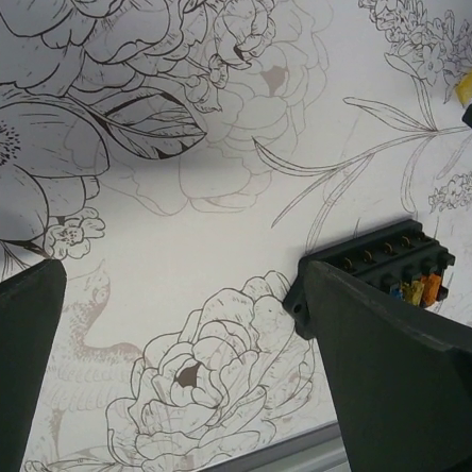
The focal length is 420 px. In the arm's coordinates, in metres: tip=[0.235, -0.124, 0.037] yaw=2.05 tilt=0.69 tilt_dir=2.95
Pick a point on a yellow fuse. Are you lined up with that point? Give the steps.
Yellow fuse: at (468, 89)
Going straight down, the gripper lands at: (137, 235)
Offset right in the image ≈ 0.213 m
Offset up in the image ≈ 0.056 m
Image right, in the arm's axes = (cos(yaw), sin(yaw)) = (cos(2.05), sin(2.05)) = (-0.461, 0.887)
Image up, in the arm's axes = (-sin(yaw), cos(yaw)) = (-0.887, -0.461)
Move = offset right * image right + offset up * image up = 0.213 * (-0.461, 0.887) + 0.056 * (-0.887, -0.461) = (-0.148, 0.163) m
Target = tip + move = (0.235, -0.124) + (-0.148, 0.163) = (0.087, 0.039) m
Distance to move = sqrt((-0.148)^2 + 0.163^2) = 0.220 m
Lined up (within 0.02 m)? 0.220 >= 0.02, so no
